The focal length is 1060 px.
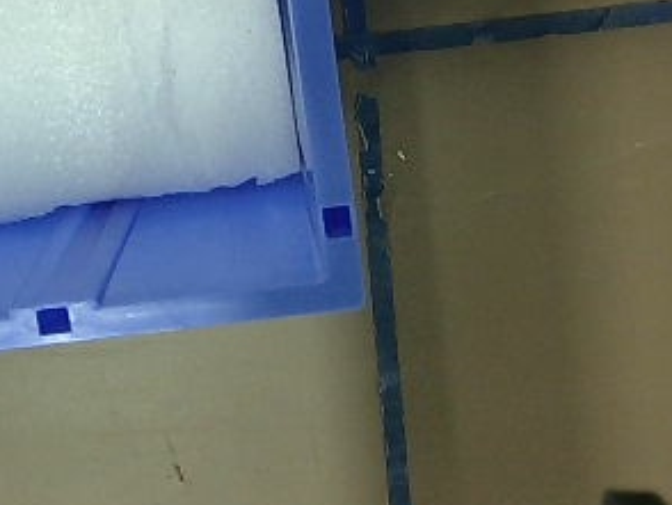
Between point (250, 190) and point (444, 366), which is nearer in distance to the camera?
point (250, 190)

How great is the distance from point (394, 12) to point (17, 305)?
0.670 ft

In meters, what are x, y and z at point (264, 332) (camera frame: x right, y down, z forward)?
(-0.033, 0.036, 0.487)

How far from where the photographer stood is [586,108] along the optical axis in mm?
466

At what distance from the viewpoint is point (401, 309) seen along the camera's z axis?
48.8cm

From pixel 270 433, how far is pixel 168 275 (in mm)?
164

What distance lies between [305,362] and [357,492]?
2.74 inches

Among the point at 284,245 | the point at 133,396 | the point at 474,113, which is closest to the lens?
the point at 284,245

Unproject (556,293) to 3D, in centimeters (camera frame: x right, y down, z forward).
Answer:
(9.6, 1.7, 49.2)

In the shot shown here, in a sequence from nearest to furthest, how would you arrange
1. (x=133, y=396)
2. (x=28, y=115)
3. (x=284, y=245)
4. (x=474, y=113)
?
(x=284, y=245) < (x=28, y=115) < (x=474, y=113) < (x=133, y=396)

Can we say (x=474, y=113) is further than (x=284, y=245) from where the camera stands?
Yes

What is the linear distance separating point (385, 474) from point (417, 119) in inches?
6.62

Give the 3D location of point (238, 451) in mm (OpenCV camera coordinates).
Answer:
(-46, 92, 505)

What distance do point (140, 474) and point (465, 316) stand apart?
0.168 metres

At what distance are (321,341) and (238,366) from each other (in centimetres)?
3.9

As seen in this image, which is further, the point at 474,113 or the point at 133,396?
the point at 133,396

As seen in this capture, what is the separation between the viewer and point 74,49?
16.23 inches

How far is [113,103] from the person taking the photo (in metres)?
0.421

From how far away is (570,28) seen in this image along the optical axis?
454mm

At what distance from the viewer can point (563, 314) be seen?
0.495 meters

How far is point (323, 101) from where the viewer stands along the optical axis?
12.82 inches

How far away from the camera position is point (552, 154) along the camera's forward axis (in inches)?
18.55

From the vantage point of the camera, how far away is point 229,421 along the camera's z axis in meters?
0.499
